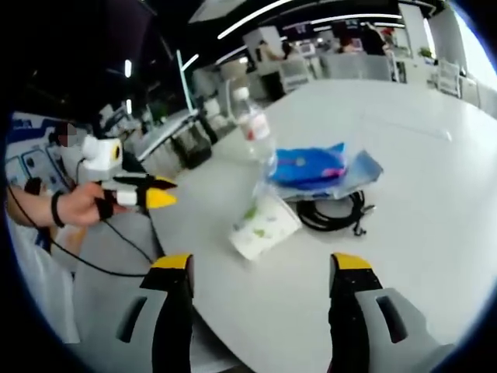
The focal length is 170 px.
How wide is the bottle where the fingers would close on it?
Roughly 6 cm.
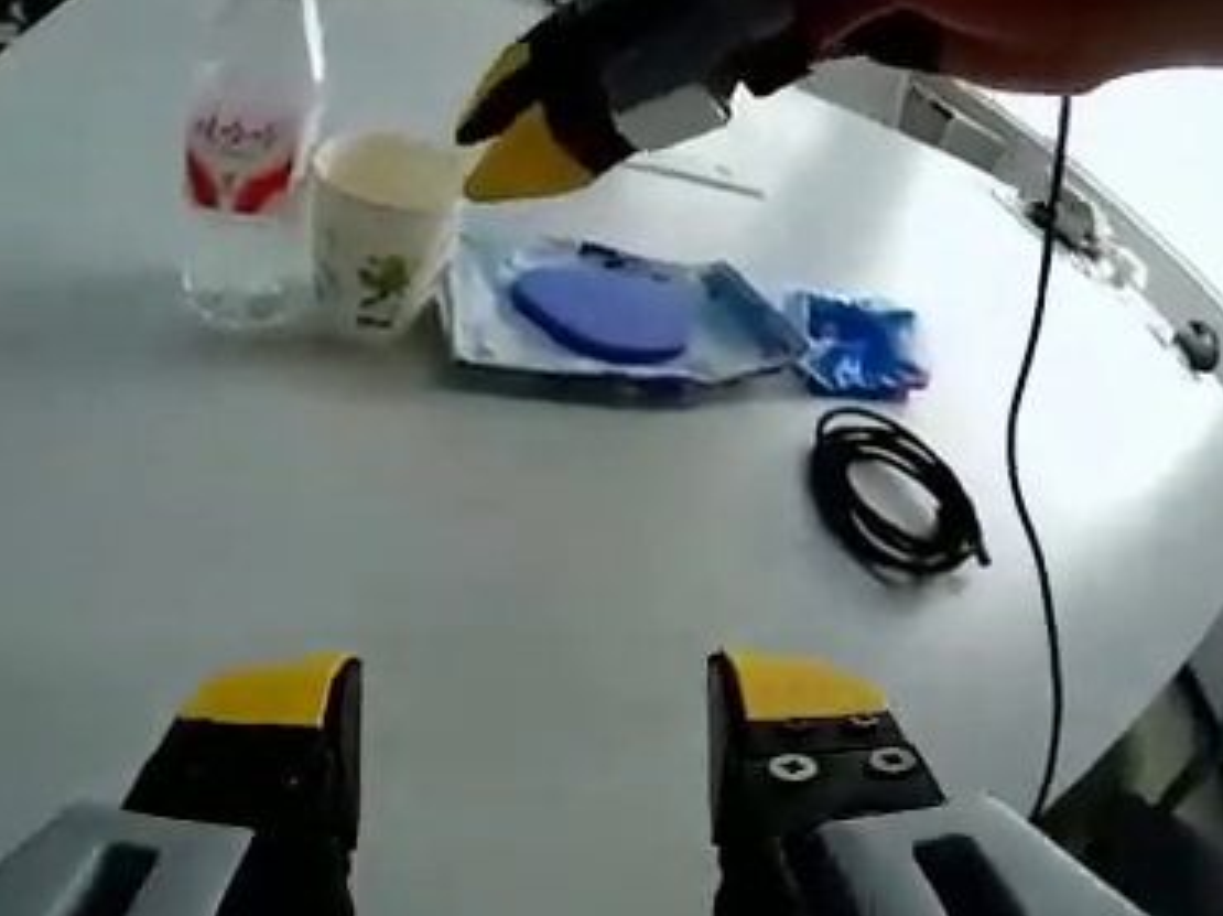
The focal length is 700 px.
How wide is the paper cup where the fingers would close on it?
Roughly 6 cm.
